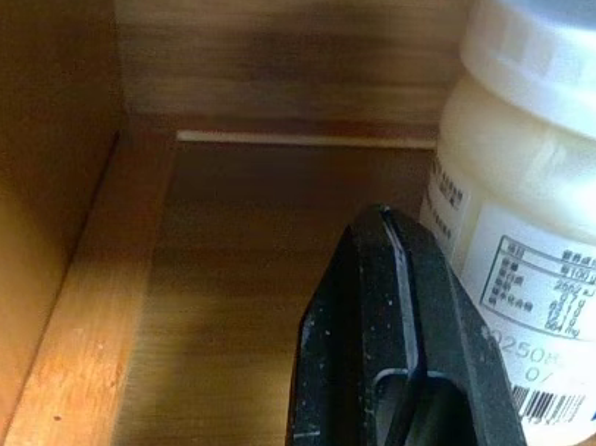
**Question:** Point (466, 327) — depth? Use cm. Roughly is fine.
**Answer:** approximately 8 cm

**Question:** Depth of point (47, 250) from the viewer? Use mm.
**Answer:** approximately 157 mm

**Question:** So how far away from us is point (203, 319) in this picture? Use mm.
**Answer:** approximately 151 mm

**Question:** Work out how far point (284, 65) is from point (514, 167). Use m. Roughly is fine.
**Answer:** approximately 0.15 m

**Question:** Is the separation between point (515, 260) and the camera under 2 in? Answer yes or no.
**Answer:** no

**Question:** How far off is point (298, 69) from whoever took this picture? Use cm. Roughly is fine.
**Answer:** approximately 23 cm

